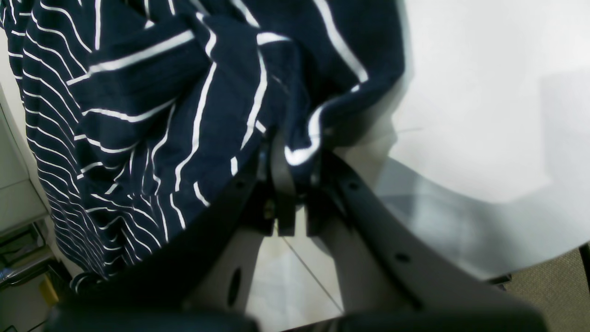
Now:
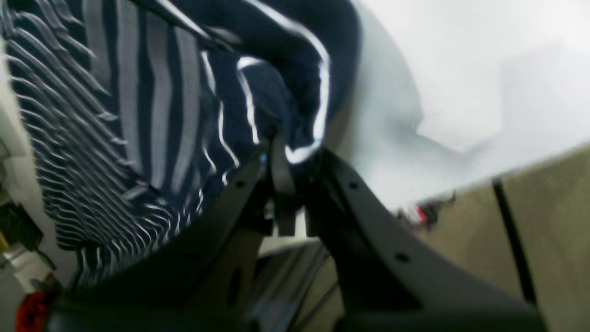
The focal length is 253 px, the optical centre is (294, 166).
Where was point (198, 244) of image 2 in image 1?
on the gripper
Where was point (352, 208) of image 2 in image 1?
on the gripper
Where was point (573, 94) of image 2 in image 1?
out of view
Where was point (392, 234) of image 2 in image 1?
on the gripper
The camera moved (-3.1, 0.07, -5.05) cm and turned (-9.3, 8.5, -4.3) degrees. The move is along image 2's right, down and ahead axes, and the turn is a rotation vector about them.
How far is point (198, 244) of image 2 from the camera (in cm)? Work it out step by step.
In image 1: it moves with the camera, so can't triangulate
Estimated depth ≈ 6.0 cm
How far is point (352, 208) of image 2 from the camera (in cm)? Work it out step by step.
In image 1: it moves with the camera, so can't triangulate
Estimated depth ≈ 7.2 cm
